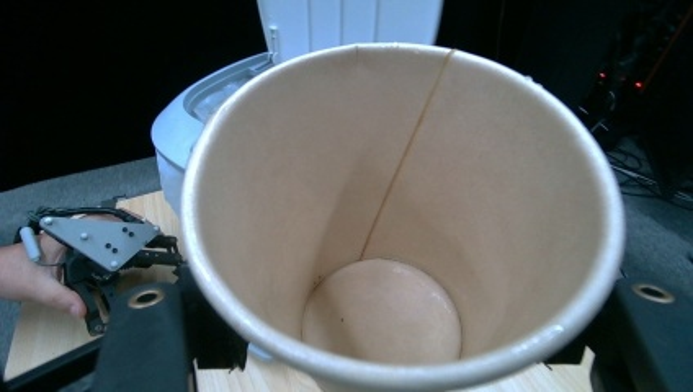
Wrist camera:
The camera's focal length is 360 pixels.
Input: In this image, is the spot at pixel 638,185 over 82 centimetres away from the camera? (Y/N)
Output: Y
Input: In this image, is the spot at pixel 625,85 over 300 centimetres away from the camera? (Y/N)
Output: N
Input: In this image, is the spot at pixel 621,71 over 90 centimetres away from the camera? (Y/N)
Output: Y
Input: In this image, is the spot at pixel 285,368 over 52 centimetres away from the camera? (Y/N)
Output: N
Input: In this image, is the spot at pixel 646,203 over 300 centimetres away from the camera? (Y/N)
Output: N
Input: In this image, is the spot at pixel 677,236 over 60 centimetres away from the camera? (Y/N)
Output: Y
